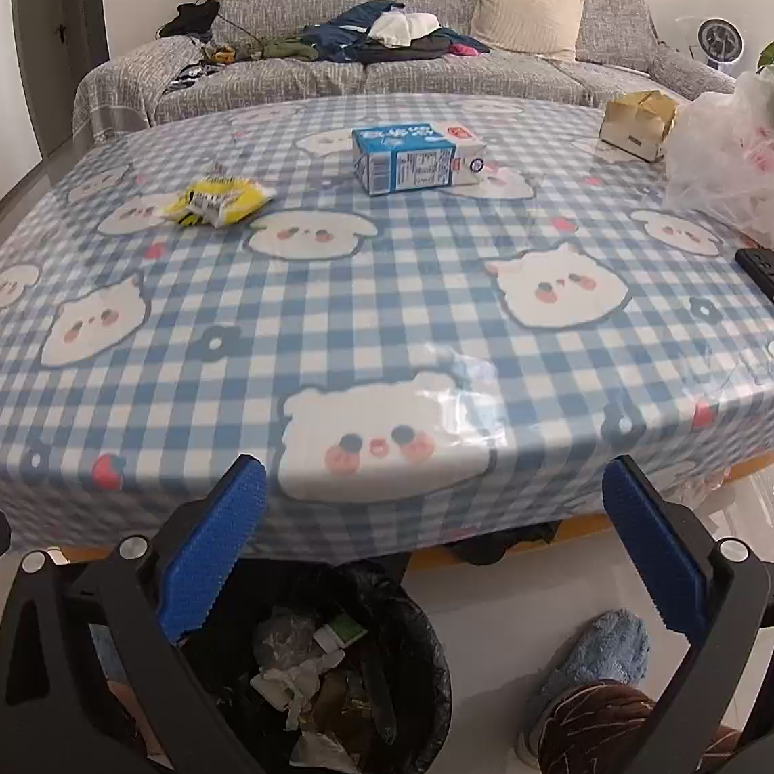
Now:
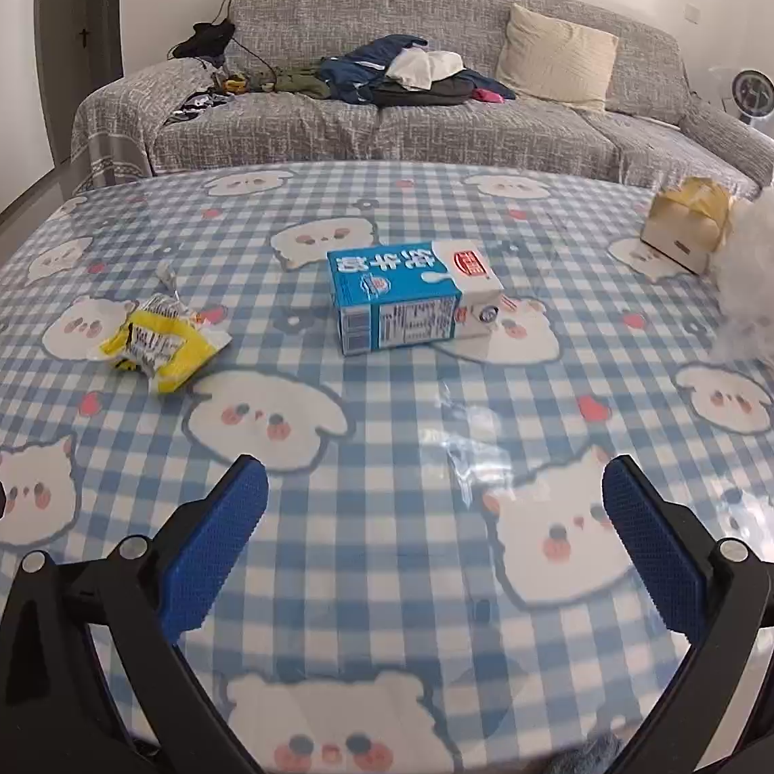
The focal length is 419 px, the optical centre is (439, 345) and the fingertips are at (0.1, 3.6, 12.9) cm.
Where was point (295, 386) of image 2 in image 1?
[334, 214]
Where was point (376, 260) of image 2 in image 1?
[390, 132]
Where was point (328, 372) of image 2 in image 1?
[359, 206]
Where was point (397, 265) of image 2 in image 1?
[406, 134]
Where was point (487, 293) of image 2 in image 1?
[474, 147]
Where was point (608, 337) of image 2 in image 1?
[572, 189]
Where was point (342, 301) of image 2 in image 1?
[370, 150]
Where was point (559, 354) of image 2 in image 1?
[533, 195]
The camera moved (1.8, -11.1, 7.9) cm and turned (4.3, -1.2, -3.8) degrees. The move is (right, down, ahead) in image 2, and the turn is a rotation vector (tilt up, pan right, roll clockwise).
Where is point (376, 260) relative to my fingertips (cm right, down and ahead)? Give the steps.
Same point in image 1: (390, 132)
Lens distortion: too large to triangulate
Depth ≈ 27.9 cm
Right of the camera = (x - centre x) × depth / focal length = (376 - 439) × 27.9 / 419 = -4.2 cm
Down from the camera = (y - centre y) × depth / focal length = (260 - 345) × 27.9 / 419 = -5.7 cm
From the fingertips = (right, down, depth) - fingertips = (-4.2, -5.7, 27.9) - (0.1, 3.6, 12.9) = (-4.3, -9.3, 15.0) cm
Would closing now pinch that exact spot? no
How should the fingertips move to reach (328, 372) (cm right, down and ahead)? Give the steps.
Same point in image 1: (359, 206)
Lens distortion: too large to triangulate
Depth ≈ 25.8 cm
Right of the camera ≈ -7.0 cm
Down from the camera ≈ 1.7 cm
From the fingertips = (right, down, depth) - fingertips = (-7.0, 1.7, 25.8) - (0.1, 3.6, 12.9) = (-7.1, -1.9, 12.9) cm
Would closing now pinch that exact spot? no
